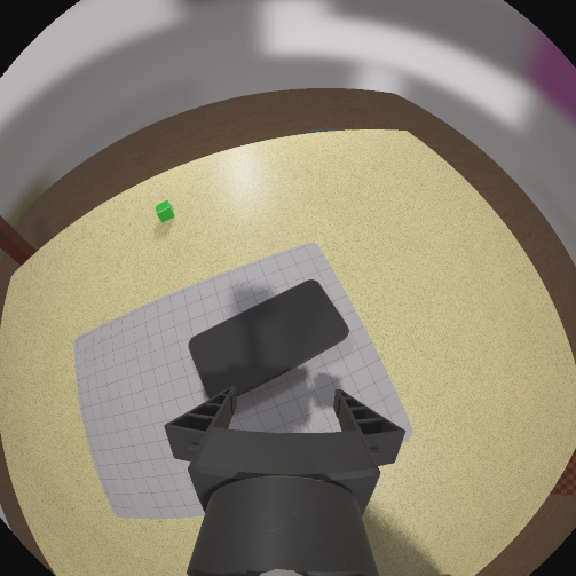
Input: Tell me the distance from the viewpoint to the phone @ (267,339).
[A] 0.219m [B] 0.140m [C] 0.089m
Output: [A] 0.219m
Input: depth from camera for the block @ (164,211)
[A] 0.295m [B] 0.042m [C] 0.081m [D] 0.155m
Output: [A] 0.295m
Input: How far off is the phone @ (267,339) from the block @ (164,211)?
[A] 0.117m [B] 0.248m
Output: [B] 0.248m
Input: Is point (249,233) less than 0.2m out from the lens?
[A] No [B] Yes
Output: [A] No
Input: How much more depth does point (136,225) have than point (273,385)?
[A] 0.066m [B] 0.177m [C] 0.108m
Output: [C] 0.108m
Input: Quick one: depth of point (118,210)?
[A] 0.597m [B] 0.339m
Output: [B] 0.339m
